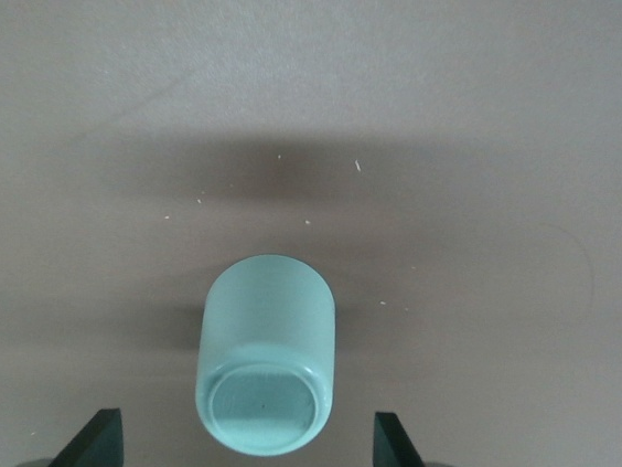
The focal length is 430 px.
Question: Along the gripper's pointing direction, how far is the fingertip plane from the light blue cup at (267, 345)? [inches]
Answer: 0.3 in

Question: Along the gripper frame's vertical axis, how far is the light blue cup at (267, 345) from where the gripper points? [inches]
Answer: up: 1.1 in

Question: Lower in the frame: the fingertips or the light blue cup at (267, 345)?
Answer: the fingertips

